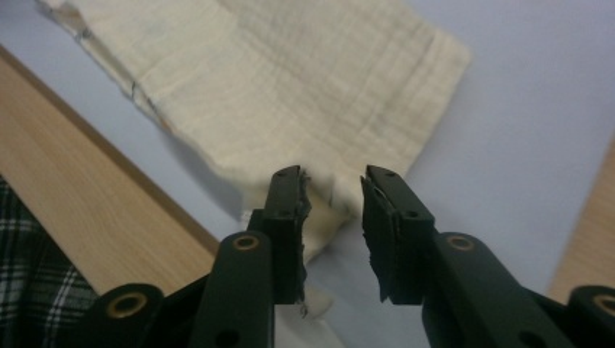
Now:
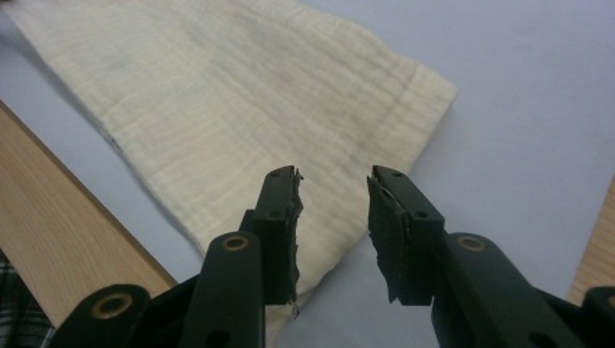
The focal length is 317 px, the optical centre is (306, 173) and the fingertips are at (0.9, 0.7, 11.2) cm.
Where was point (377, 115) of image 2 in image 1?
[402, 75]
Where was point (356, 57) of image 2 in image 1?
[380, 14]
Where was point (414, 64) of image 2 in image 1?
[434, 28]
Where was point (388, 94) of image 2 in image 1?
[411, 55]
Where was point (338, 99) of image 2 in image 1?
[363, 55]
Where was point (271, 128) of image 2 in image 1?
[295, 86]
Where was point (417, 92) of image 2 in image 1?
[438, 54]
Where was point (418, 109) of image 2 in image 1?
[440, 71]
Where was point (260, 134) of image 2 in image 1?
[285, 94]
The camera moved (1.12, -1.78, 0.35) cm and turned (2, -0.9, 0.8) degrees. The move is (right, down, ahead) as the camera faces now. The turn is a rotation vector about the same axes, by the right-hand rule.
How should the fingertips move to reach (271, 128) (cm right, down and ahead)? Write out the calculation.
Same point in image 1: (295, 86)
Lens distortion: small
Without the rotation = (295, 86) rotated by (-2, 0.9, -0.8) degrees = (299, 98)
Parallax in y = 98 - 128 = -30 px
Pixels from centre = 98 - 173 = -75 px
Depth = (focal length * move down - pixels from centre * move ahead) / parallax = (317 * (-1.78) - (-75) * 0.35) / (-30) = (-564.26 - (-26.25)) / (-30) = -538.01 / (-30) = 17.9 cm
Right of the camera = (x - centre x) * depth / focal length = (271 - 306) * 17.9 / 317 = -2.0 cm
Down from the camera = (y - centre y) * depth / focal length = (128 - 173) * 17.9 / 317 = -2.5 cm
From the fingertips = (right, down, depth) - fingertips = (-2.0, -2.5, 17.9) - (0.9, 0.7, 11.2) = (-2.9, -3.2, 6.7) cm
If I closed now, would that point be between the fingertips? no
